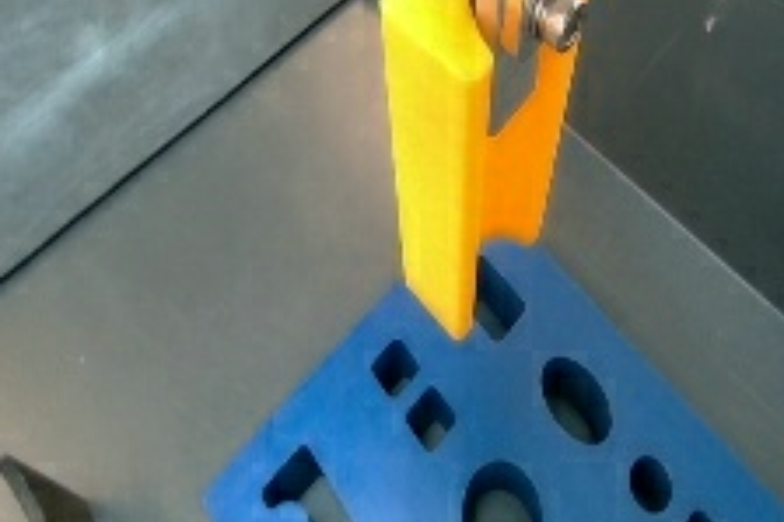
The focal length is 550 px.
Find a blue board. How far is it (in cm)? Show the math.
Position in the image: (376, 495)
Edge pixels: (257, 437), (715, 437)
Size in pixels = 715 - 257 = 458 px
Actual size ≈ 26.3 cm
Depth = focal length × actual size / size in pixels = 550 × 26.3 / 458 = 31.6 cm
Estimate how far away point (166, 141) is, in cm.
48.5
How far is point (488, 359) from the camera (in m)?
0.334
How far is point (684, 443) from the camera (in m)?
0.305
